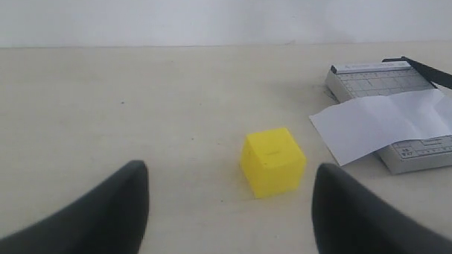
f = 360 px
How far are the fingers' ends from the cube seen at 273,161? About 32.9cm
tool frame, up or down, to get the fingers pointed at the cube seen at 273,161 Down
